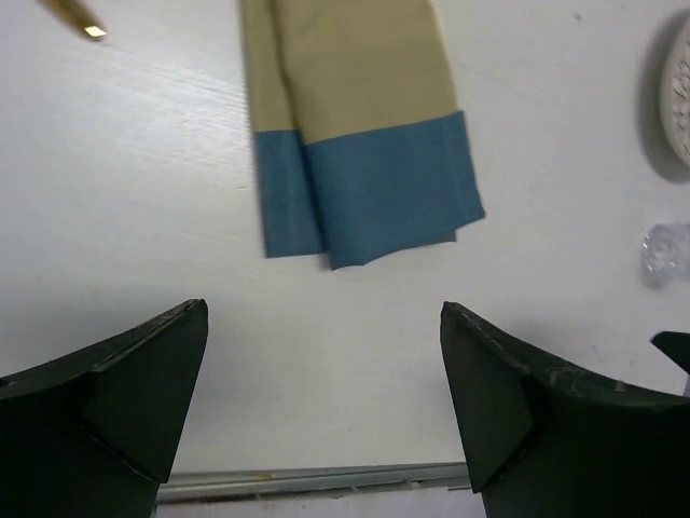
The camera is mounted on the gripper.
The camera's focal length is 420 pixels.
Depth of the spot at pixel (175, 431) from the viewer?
122 millimeters.
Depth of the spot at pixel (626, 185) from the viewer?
500 millimeters.
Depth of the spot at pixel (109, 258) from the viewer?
287 millimeters.
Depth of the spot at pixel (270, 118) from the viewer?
315 millimeters.
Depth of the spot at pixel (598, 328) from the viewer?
516 millimeters.
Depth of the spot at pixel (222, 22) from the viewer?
294 millimeters.
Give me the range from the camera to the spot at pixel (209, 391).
329 millimeters.
